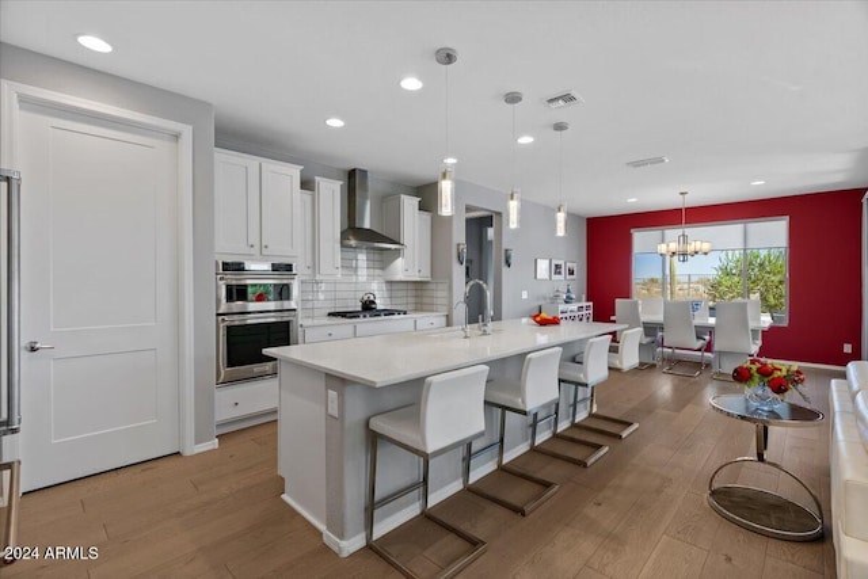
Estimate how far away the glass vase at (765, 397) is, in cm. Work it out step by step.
Opposite edges: (745, 397), (780, 397)
Actual span ≈ 21.5 cm
Span in the image = 780 - 745 = 35 px
Focal length ≈ 410 px
Depth = focal length * actual span / span in the image = 410 * 21.5 / 35 = 251.9 cm
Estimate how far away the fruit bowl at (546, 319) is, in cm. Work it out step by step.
Opposite edges: (531, 319), (560, 319)
Actual span ≈ 26.1 cm
Span in the image = 560 - 531 = 29 px
Depth = focal length * actual span / span in the image = 410 * 26.1 / 29 = 369.0 cm
